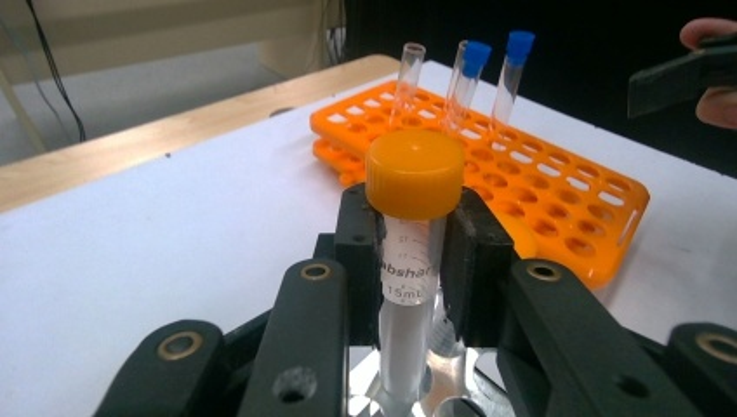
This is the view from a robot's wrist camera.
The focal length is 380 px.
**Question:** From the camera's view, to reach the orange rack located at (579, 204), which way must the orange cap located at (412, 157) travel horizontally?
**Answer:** right

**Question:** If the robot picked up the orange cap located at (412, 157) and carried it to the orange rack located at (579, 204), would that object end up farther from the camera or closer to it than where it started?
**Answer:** farther

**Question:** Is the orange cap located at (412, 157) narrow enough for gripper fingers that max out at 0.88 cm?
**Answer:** no

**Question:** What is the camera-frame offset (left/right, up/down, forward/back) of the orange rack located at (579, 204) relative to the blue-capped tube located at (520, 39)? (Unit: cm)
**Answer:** 4.1 to the right; 11.0 down; 0.3 forward

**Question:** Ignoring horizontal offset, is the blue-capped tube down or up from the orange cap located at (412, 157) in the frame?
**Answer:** up

